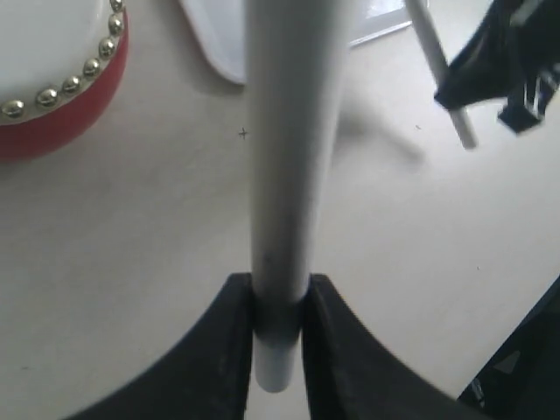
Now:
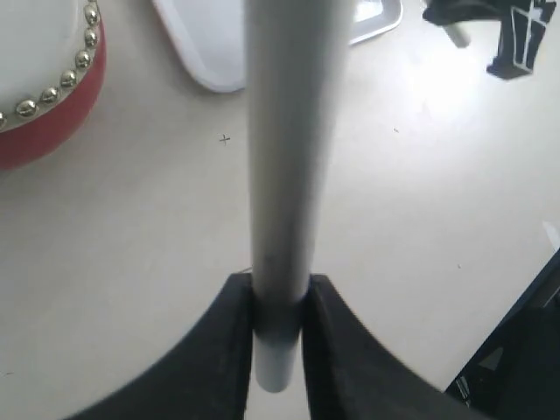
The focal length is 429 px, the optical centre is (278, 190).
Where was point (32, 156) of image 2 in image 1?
[52, 146]
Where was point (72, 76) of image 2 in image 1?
[95, 65]
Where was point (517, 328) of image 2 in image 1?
[535, 333]
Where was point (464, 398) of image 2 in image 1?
[478, 400]
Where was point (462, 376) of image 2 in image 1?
[477, 380]
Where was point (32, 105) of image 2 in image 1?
[54, 94]
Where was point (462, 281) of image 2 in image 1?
[481, 283]
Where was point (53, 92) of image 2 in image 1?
[75, 81]
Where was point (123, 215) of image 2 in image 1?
[140, 208]
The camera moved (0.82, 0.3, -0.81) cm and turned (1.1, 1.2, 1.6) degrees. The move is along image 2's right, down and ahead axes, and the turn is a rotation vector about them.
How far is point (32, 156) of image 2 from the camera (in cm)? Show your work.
Match in image 1: (52, 146)
Lens distortion: small
Without the rotation = (52, 146) rotated by (-1.1, -1.2, -1.6) degrees = (40, 160)
Disparity in x = 40 - 32 = 8 px, too small to triangulate
Depth ~ 22.4 cm
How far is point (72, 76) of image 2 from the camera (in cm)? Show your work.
Match in image 1: (95, 65)
Lens distortion: small
Without the rotation = (95, 65) rotated by (-1.1, -1.2, -1.6) degrees = (82, 78)
Disparity in x = 82 - 72 = 10 px
Pixels from centre = 82 - 278 = -196 px
Depth = (focal length * move right - pixels from centre * move ahead) / disparity = (429 * 0.82 - (-196) * (-0.81)) / 10 = (351.78 - 158.76) / 10 = 193.02 / 10 = 19.3 cm
